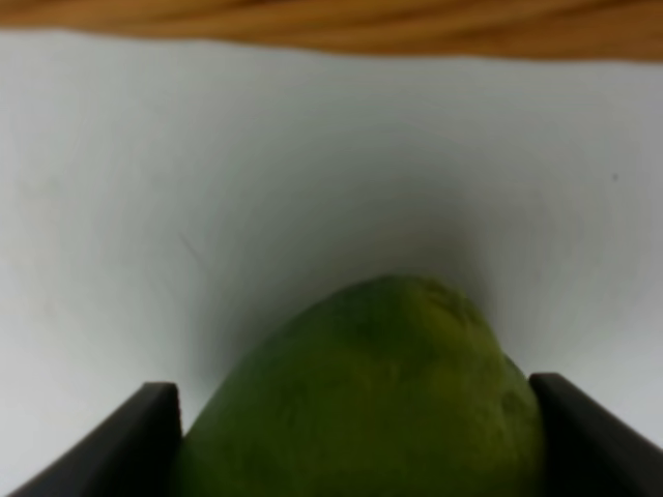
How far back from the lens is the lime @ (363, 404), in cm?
9.0
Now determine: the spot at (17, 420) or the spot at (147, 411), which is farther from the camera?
spot at (17, 420)
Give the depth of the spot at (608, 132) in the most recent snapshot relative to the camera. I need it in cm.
13.9
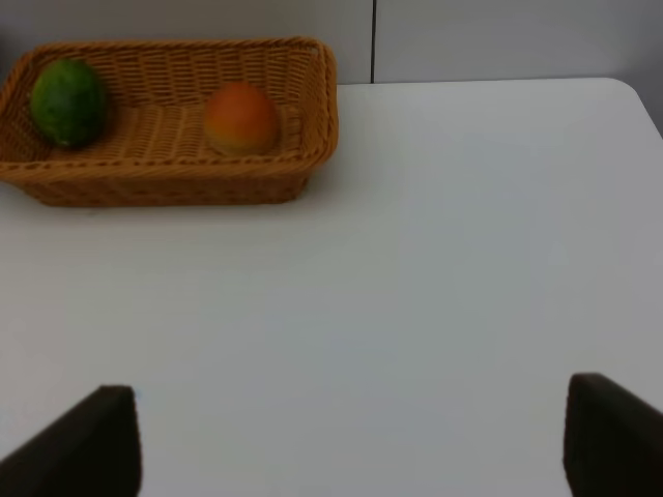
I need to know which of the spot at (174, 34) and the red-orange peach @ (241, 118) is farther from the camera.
spot at (174, 34)
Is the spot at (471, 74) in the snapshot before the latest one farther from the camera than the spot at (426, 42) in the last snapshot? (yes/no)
No.
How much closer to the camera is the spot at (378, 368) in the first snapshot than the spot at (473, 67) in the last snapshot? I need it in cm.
56.7
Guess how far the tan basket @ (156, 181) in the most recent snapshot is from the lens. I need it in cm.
50.4
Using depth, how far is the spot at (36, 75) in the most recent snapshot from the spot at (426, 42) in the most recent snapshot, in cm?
37.9
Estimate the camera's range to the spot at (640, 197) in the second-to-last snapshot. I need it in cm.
14.5
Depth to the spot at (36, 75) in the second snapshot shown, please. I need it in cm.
58.9
